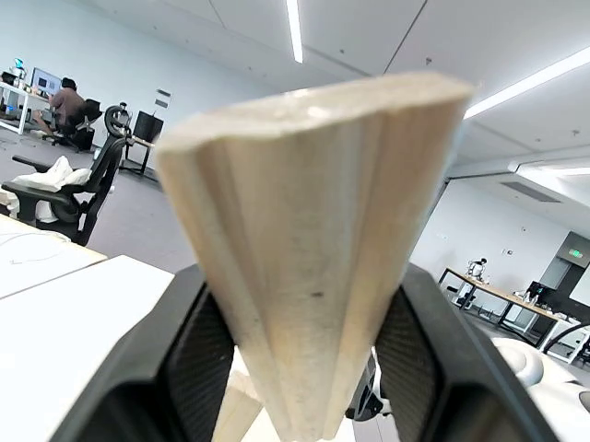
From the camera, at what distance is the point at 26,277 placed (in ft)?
1.869

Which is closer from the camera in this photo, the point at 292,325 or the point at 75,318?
the point at 292,325

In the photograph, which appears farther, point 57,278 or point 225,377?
point 57,278

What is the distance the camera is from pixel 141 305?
0.631 metres

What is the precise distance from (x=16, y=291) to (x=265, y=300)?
2.323 ft

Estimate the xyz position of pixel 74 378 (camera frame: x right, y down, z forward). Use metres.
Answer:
(-0.339, 0.203, 0.416)

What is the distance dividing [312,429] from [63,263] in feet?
2.588

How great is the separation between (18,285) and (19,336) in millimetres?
160

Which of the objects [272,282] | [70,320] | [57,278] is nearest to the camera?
[272,282]

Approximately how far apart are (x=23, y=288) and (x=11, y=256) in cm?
13.9

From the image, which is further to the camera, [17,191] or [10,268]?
[17,191]

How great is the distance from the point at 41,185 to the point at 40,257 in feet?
2.892

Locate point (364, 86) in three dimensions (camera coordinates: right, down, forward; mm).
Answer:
(11, -27, 49)

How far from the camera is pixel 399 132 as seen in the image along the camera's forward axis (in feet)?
0.143

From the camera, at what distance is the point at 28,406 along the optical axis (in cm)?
35.2

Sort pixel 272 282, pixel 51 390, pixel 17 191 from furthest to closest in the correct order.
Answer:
pixel 17 191 > pixel 51 390 > pixel 272 282

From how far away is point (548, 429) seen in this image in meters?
0.045

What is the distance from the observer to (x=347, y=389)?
0.099 metres

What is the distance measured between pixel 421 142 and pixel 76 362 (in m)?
0.581

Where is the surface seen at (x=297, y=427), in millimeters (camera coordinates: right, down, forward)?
(-1, 74, 112)

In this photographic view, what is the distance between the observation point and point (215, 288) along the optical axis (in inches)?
2.48

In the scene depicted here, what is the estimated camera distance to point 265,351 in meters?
0.079

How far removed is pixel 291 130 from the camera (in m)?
0.040
